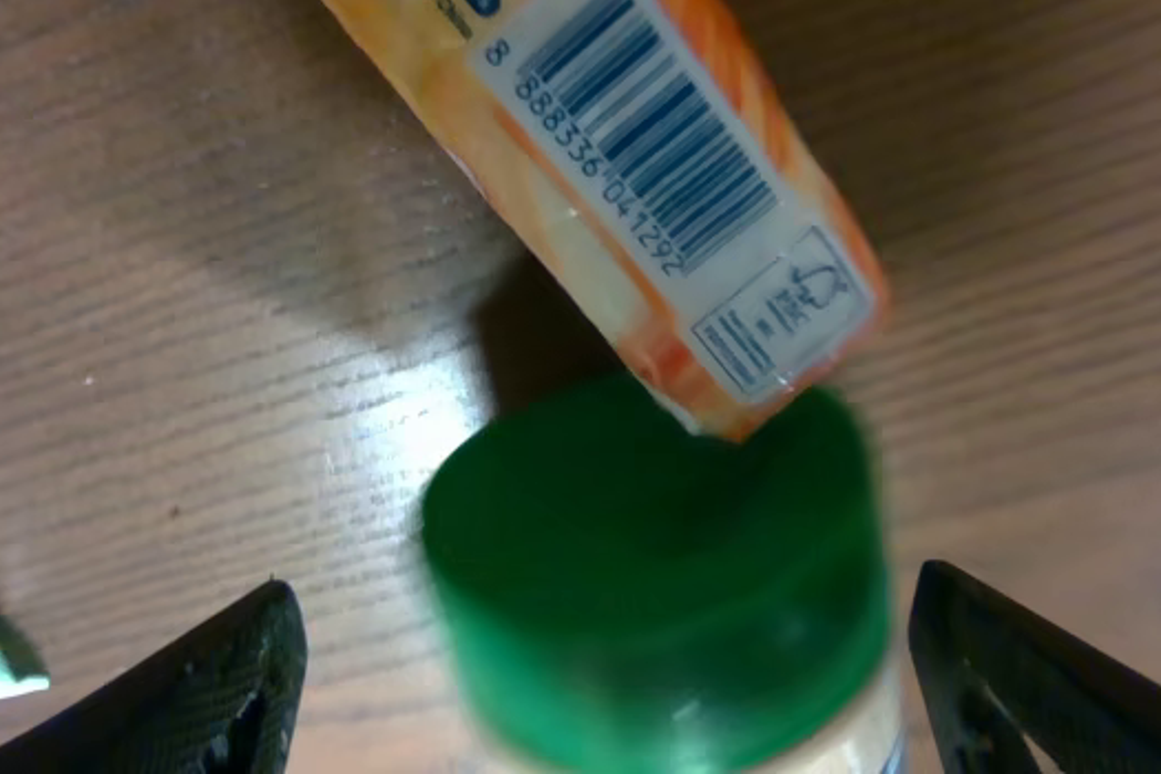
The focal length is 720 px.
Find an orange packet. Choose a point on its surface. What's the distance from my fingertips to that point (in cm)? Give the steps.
Where the fingertips would meet: at (590, 635), depth: about 9.5 cm
Orange packet: at (582, 80), depth: about 6.5 cm
Ahead = object depth - fingertip depth = 6.5 - 9.5 = -3.0 cm
Right of the fingertips: about -0.1 cm
Down from the fingertips: about -6.1 cm
Distance = sqrt(ahead^2 + right^2 + down^2) = sqrt((-3.0)^2 + (-0.1)^2 + (-6.1)^2) = 6.8 cm
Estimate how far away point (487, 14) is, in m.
0.062
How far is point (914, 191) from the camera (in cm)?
12.3
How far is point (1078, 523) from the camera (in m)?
0.153
